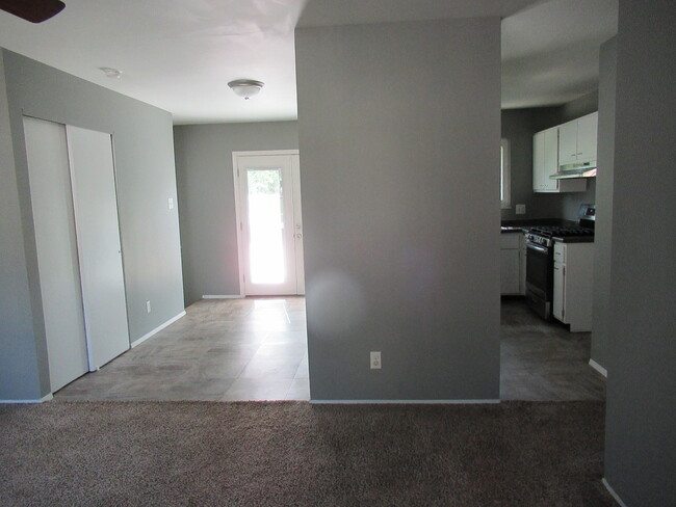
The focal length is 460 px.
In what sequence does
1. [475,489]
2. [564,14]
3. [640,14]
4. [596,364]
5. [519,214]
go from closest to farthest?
1. [640,14]
2. [475,489]
3. [564,14]
4. [596,364]
5. [519,214]

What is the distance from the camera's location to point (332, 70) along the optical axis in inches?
113

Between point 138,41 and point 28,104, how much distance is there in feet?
3.30

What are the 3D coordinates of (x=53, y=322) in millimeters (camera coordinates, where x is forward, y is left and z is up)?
(3473, 2127, -517)

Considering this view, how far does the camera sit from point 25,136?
3213 mm

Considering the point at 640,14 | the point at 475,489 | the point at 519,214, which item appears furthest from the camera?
the point at 519,214

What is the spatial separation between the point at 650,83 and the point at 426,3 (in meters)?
1.25

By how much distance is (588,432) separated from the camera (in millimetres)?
2648

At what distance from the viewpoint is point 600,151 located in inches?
136

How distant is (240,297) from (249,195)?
1477mm

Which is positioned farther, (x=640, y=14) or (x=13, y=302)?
(x=13, y=302)

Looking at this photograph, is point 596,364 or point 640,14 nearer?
point 640,14

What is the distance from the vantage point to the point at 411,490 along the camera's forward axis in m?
2.19

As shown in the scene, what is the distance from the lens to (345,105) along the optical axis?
290 centimetres

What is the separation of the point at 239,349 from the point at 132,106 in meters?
2.63

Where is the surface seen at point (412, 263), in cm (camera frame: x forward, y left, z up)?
(299, -48, -6)

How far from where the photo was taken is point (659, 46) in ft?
5.61

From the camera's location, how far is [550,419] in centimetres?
281

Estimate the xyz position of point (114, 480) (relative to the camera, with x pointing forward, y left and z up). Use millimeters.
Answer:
(2375, 1141, -1162)

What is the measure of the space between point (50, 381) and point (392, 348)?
253 cm

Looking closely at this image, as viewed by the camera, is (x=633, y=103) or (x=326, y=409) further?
(x=326, y=409)

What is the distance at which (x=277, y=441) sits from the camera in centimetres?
270

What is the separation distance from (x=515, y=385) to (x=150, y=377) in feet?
9.25
